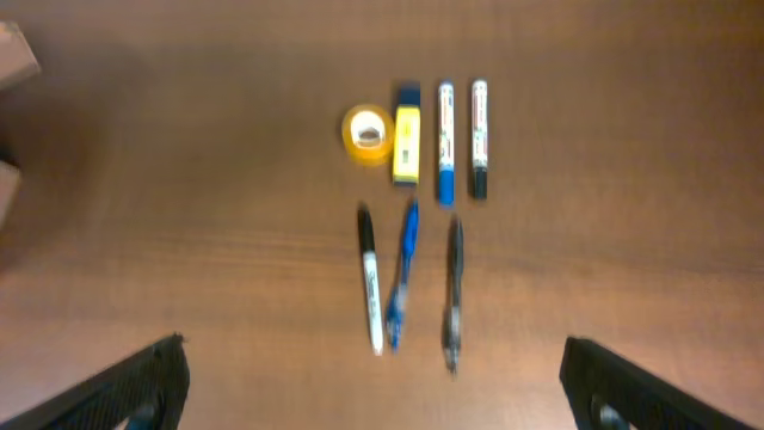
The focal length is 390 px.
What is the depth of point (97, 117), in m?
0.444
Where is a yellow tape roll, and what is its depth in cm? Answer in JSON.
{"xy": [367, 123], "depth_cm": 41.0}
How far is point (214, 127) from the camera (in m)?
0.434
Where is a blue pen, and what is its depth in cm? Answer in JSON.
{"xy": [396, 308], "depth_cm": 35.8}
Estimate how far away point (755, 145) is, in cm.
40.6
